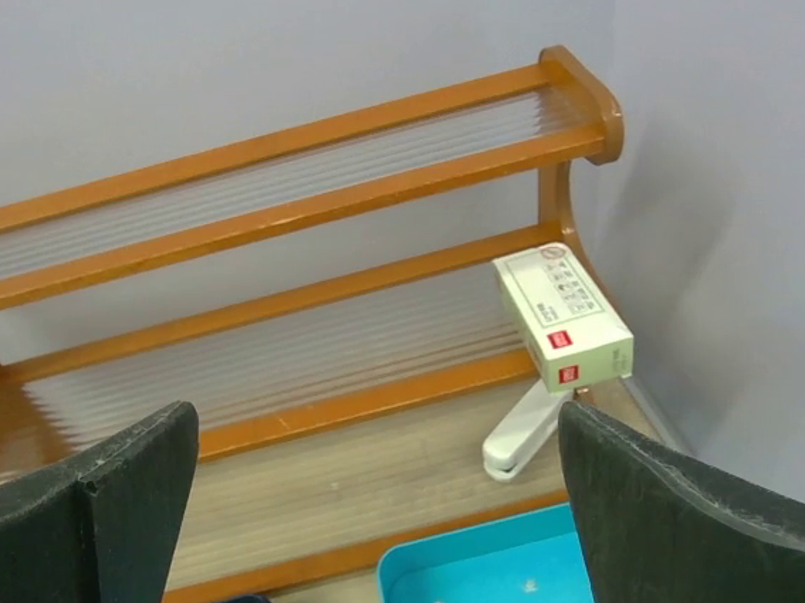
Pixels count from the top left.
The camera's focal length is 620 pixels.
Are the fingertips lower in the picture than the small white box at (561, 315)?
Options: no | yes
yes

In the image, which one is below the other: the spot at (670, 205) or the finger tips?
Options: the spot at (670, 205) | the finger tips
the finger tips

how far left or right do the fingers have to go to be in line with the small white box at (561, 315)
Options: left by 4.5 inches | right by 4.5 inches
right by 4.5 inches

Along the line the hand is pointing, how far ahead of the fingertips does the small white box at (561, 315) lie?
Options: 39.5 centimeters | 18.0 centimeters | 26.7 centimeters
18.0 centimeters

